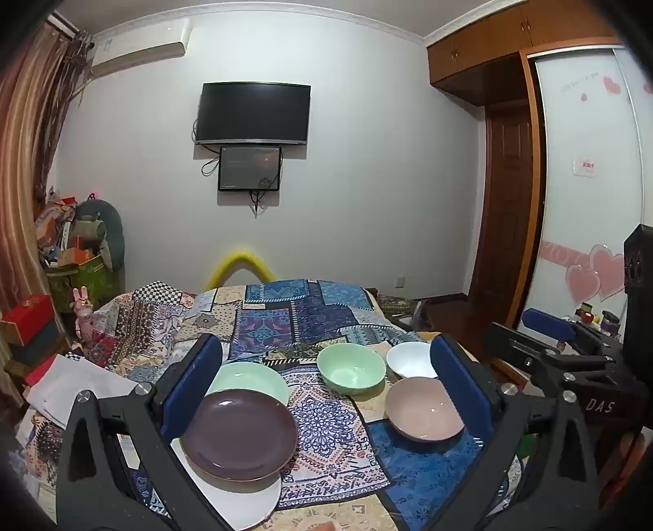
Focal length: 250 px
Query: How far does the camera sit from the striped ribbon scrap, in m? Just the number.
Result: Not in this picture.
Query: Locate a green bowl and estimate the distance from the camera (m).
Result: <350, 367>, 0.53 m
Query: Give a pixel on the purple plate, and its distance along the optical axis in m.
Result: <240, 434>, 0.32 m
